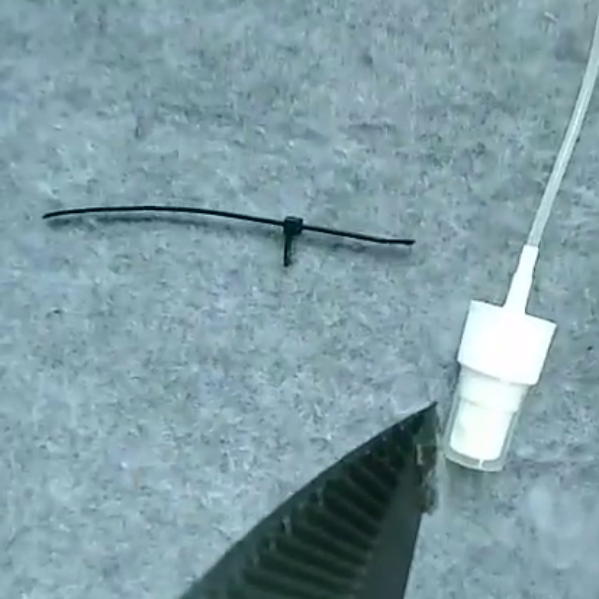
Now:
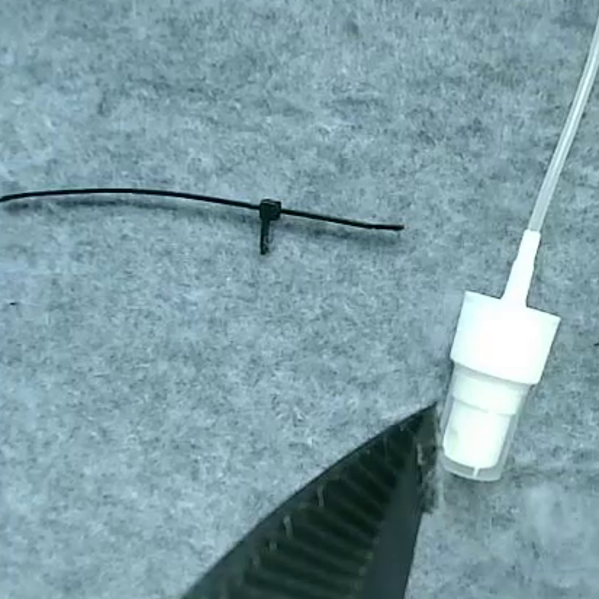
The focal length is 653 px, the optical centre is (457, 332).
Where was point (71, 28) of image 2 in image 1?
[109, 58]
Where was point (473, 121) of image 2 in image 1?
[477, 145]
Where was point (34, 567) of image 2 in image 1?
[76, 553]
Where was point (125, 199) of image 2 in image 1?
[159, 216]
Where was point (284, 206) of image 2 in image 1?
[306, 222]
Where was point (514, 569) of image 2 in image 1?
[515, 552]
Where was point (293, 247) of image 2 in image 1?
[313, 259]
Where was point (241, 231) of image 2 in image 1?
[266, 245]
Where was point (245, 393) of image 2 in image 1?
[270, 393]
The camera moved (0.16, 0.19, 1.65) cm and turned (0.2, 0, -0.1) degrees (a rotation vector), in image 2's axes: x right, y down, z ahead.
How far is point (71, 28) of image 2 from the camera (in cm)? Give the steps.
Match in image 1: (109, 58)
Lens distortion: small
With the camera's turn undone = (109, 58) rotated by (-0.2, 0, 0.1) degrees = (110, 60)
Shift in x = 110 − 71 = 39 px
Pixels from centre = 110 − 457 = -347 px
Depth = (focal length × move right − pixels from centre × move ahead) ÷ shift = (653 × 0.16 − (-347) × 1.65) ÷ 39 = (104.48 − (-572.55)) ÷ 39 = 677.03 ÷ 39 = 17.4 cm
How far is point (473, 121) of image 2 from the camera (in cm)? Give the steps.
Match in image 1: (477, 145)
Lens distortion: small
With the camera's turn undone = (477, 145) rotated by (-0.2, 0, 0.1) degrees = (477, 147)
Shift in y = 147 − 121 = 26 px
Pixels from centre = 147 − 332 = -185 px
Depth = (focal length × move down − pixels from centre × move ahead) ÷ shift = (653 × 0.19 − (-185) × 1.65) ÷ 26 = (124.07 − (-305.25)) ÷ 26 = 429.32 ÷ 26 = 16.5 cm
